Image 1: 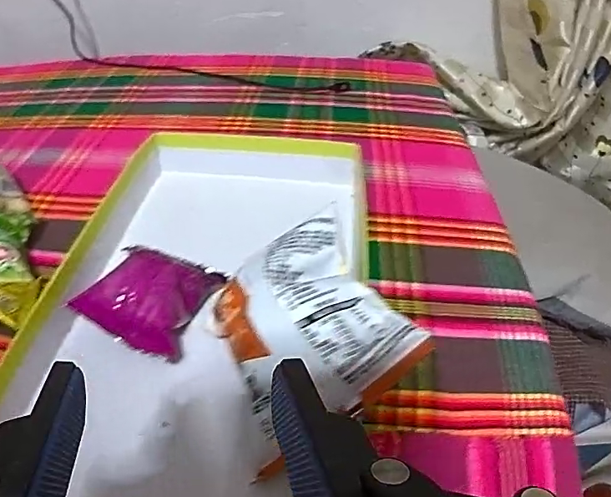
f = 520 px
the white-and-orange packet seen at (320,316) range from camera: 0.196 metres
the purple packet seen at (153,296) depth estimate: 0.238 metres
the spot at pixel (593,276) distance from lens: 0.625 metres
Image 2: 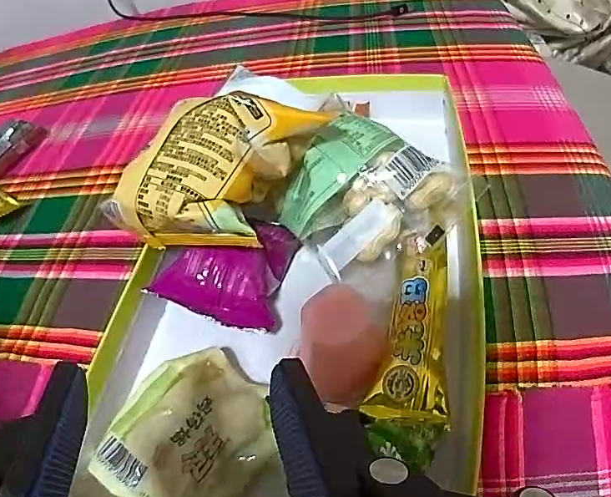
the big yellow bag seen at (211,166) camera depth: 0.200 metres
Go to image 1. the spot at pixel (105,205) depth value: 0.290 metres
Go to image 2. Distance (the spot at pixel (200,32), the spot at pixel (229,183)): 0.363 metres
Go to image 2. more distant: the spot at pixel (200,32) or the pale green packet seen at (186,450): the spot at pixel (200,32)
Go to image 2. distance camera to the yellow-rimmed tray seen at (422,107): 0.325 metres
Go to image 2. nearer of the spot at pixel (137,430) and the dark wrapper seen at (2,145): the spot at pixel (137,430)
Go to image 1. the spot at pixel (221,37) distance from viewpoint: 0.747 metres
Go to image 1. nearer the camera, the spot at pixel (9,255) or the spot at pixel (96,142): the spot at pixel (9,255)
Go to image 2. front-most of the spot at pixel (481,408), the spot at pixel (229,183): the spot at pixel (481,408)
